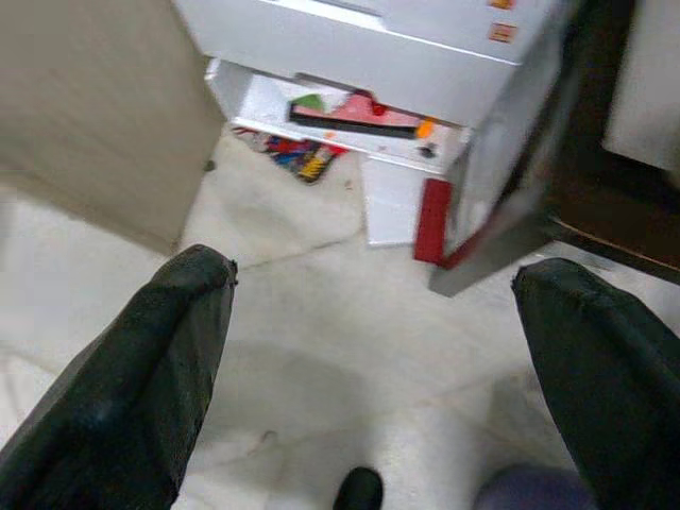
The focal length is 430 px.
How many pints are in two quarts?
Four pints
Given 30 centimetres, is the spot at pixel (353, 198) nearer the camera than that? Answer yes or no.
No
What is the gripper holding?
Nothing
The spot at pixel (283, 124) farther than the spot at pixel (157, 63) by? Round it.
About 19 centimetres
The spot at pixel (532, 81) is it farther from camera than the point at (430, 222)? Answer yes or no.
No
For the log: distance between the point at (430, 222) and the spot at pixel (353, 198)? Round it.
About 14 centimetres
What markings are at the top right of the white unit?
Small orange squares
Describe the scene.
The camera looks down at a pale, shiny floor between two dark gripper fingers. At the top is a white unit with an open lower section holding a few colorful items, and a red block-like object stands near its right side. A beige panel is on the left, a dark brown piece of furniture is on the right, and a dark rounded tip like a shoe shows at the bottom.
